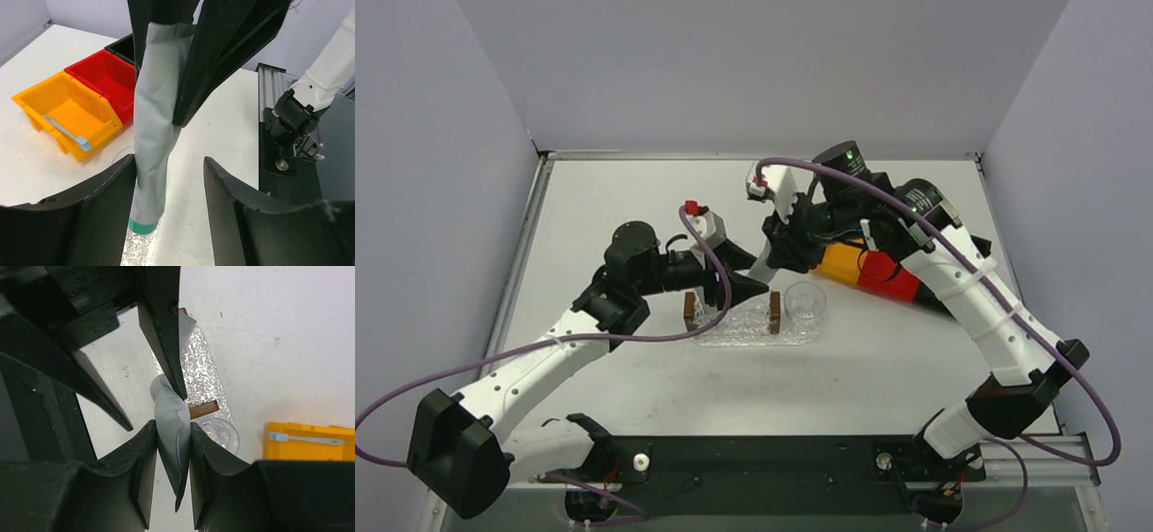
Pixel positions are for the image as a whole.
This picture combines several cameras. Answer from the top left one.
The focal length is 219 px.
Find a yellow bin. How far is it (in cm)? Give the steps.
Pixel: (38, 99)
Endpoints: (44, 80), (98, 148)
Apparent span = √((98 − 44)² + (148 − 80)²) = 87 px
True span ≈ 18.8 cm
Distance from the camera = focal length × true span / apparent span = 219 × 18.8 / 87 = 47.3 cm
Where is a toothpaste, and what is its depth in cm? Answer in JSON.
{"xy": [152, 133], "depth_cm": 11.8}
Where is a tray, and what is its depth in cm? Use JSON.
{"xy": [138, 253], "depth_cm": 35.7}
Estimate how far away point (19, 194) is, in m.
0.390
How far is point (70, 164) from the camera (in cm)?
43.7
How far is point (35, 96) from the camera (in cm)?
45.1
